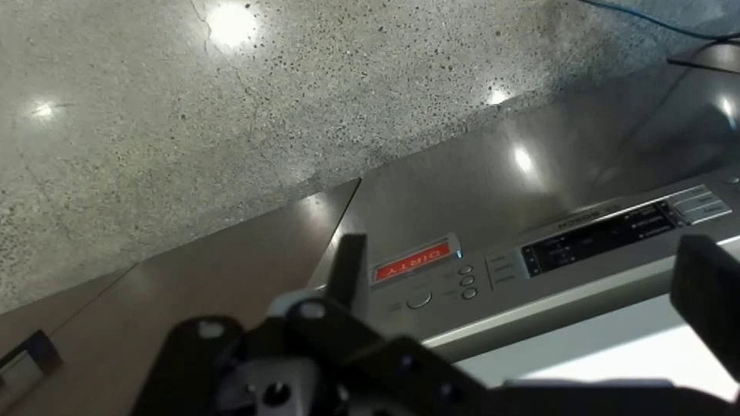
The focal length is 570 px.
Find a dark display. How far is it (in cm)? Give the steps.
Location: (642, 223)
Edge pixels: (525, 262), (668, 214)
Apparent size = sqrt((668 - 525)^2 + (262 - 214)^2) = 151 px
Actual size: about 11.3 cm
Distance from the camera = focal length * actual size / apparent size = 570 * 11.3 / 151 = 42.7 cm
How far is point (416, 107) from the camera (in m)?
1.162
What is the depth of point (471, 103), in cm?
115.4
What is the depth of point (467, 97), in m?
1.150
